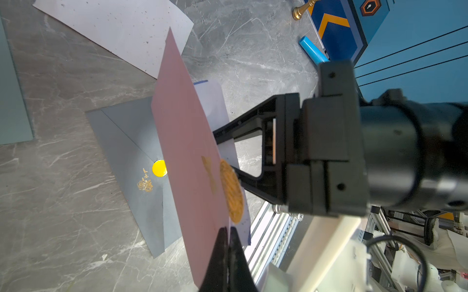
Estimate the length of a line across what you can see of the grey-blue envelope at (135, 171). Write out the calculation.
True size ≈ 22.5 cm
Opposite edges: (118, 104), (157, 256)
Size in the image = √((157 − 118)² + (256 − 104)²) = 157 px
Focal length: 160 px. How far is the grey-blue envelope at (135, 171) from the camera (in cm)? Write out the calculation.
Depth = focal length × true size ÷ size in the image = 160 × 22.5 ÷ 157 = 22.9 cm
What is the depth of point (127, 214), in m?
0.239
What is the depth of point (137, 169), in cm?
24.6
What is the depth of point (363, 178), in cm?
6.3
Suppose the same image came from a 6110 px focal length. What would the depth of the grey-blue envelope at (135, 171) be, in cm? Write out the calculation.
Depth = focal length × true size ÷ size in the image = 6110 × 22.5 ÷ 157 = 875.6 cm
